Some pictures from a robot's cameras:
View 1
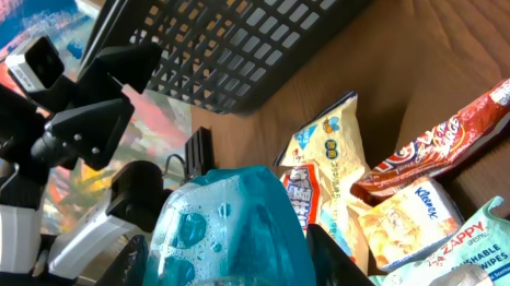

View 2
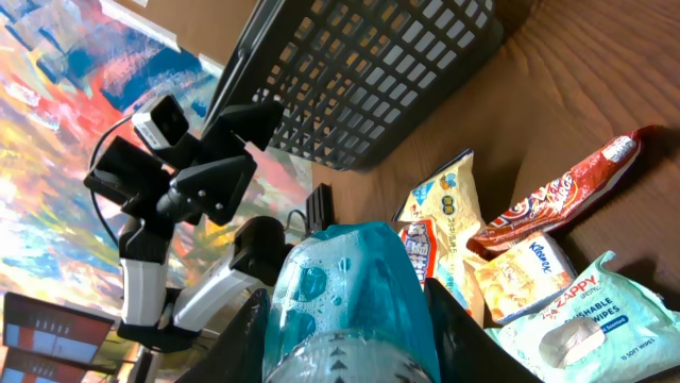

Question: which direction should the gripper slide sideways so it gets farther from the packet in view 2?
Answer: left

